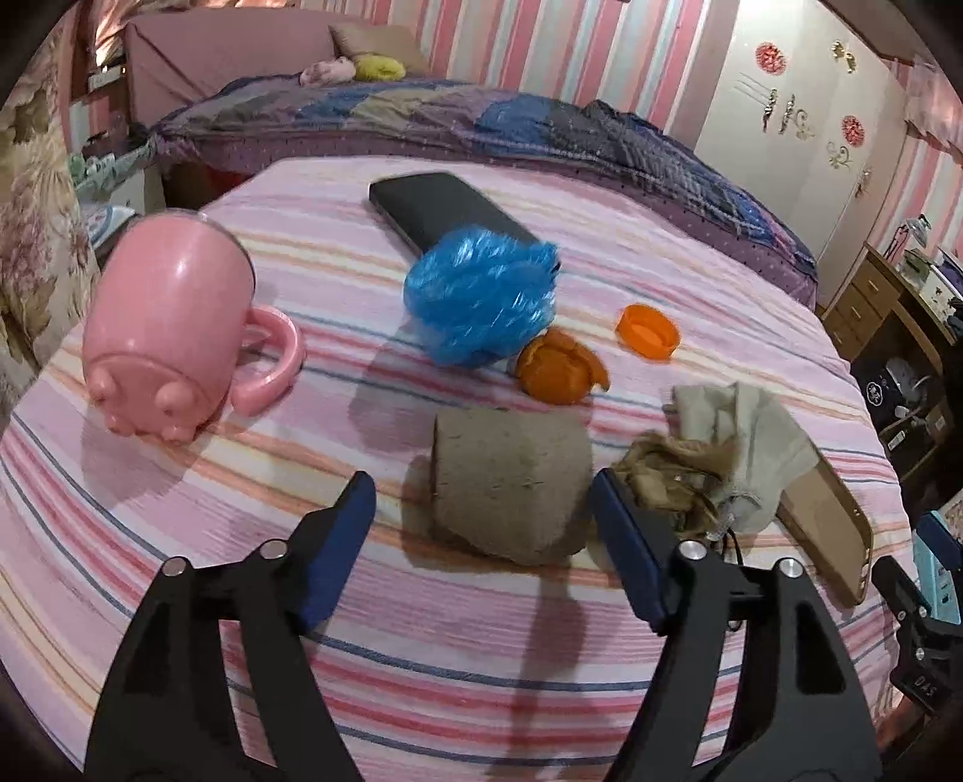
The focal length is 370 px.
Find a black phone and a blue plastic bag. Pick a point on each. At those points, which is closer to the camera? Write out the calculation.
Black phone: at (422, 207), depth ~ 23.8 cm
Blue plastic bag: at (479, 294), depth ~ 13.3 cm
Depths: 13.3 < 23.8
Answer: blue plastic bag
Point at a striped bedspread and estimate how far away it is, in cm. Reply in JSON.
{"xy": [452, 666], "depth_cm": 8.8}
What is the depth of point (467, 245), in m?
0.140
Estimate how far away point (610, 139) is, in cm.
72.4
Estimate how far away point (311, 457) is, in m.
0.127
